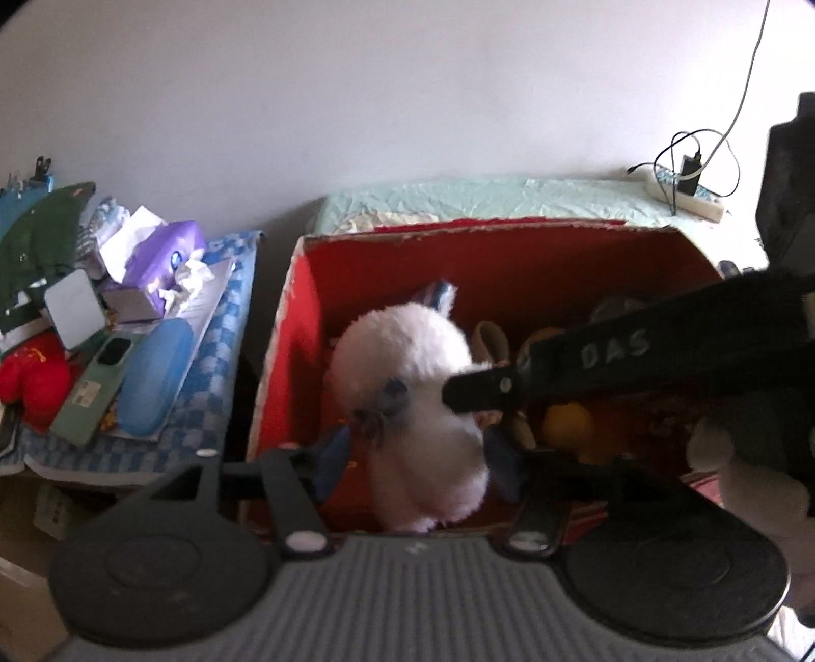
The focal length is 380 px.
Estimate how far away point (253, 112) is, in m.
0.471
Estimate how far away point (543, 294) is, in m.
0.281
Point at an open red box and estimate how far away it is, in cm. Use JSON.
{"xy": [306, 326], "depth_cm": 22.9}
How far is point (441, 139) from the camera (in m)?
0.550
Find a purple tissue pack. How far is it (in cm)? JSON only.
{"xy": [163, 255], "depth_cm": 40.2}
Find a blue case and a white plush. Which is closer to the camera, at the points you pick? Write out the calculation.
Blue case: at (153, 377), depth ≈ 30.2 cm
White plush: at (413, 403), depth ≈ 16.5 cm
Comparison: 16.5 < 30.2
Answer: white plush
